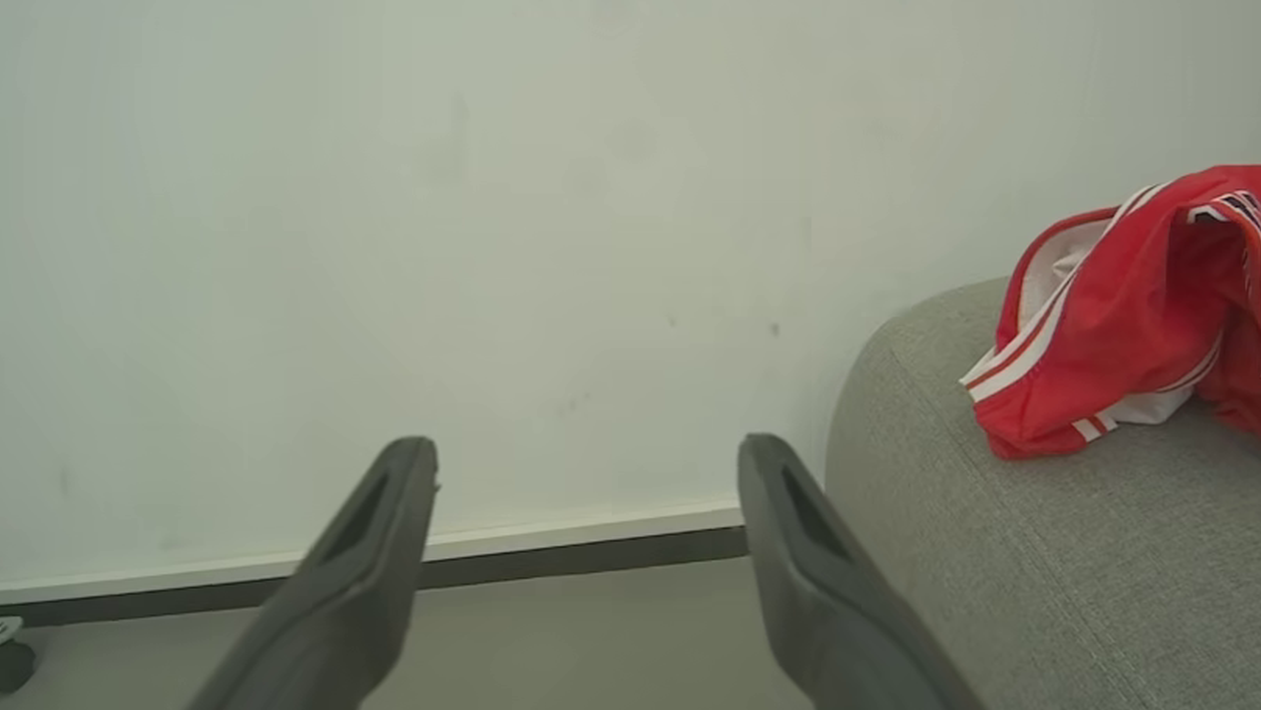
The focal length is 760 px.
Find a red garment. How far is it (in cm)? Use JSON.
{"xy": [1253, 291], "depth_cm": 25.6}
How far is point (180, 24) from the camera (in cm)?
58.1
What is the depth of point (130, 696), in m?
0.794
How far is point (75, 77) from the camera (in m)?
0.603
